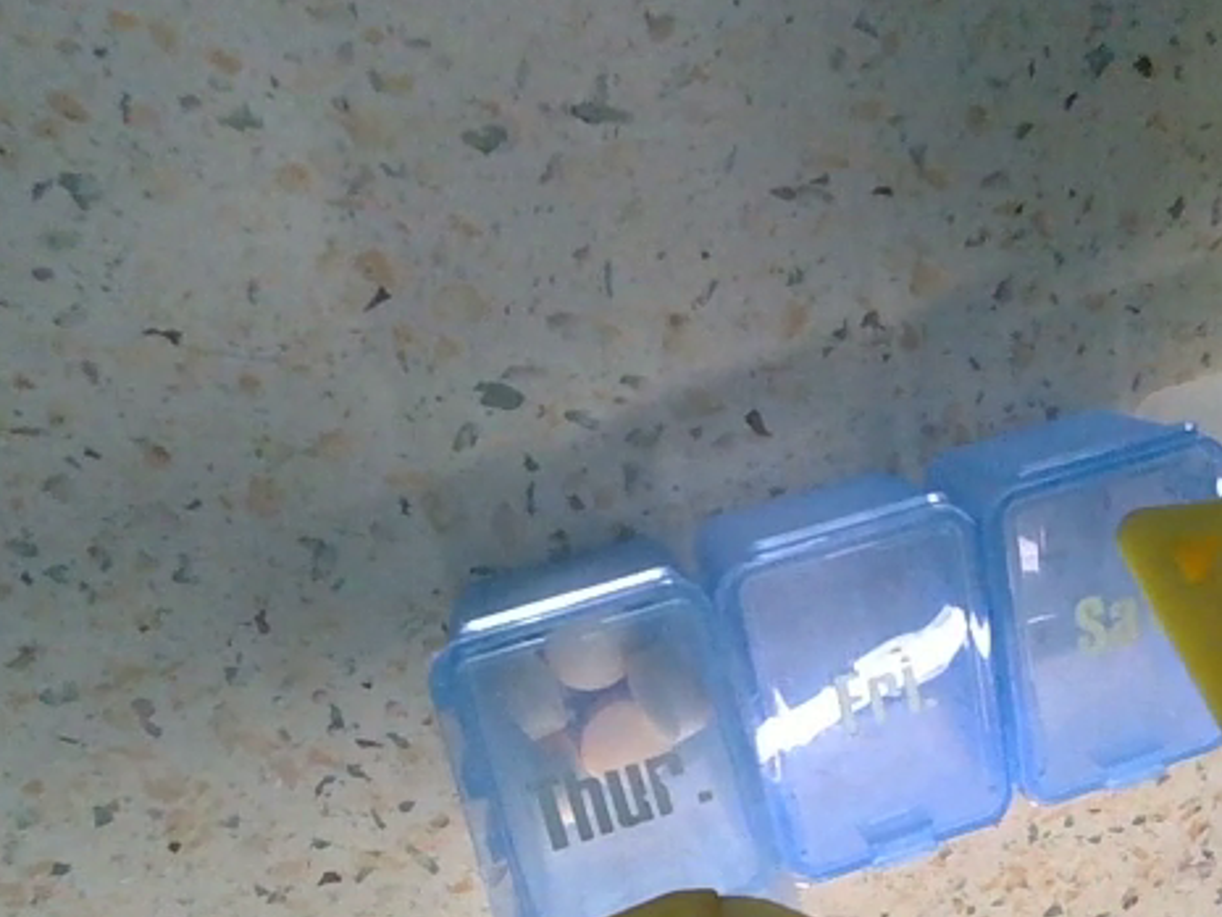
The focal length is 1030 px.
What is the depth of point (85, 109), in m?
0.098
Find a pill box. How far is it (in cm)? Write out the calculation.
Location: (1102, 697)
Opposite edges: (1064, 418), (1161, 770)
Size in pixels = √((1161 - 1064)² + (770 - 418)²) = 365 px
True size ≈ 4.2 cm
Depth = focal length · true size / size in pixels = 1030 · 4.2 / 365 = 11.9 cm
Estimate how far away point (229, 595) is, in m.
0.114
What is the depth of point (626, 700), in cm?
10.7
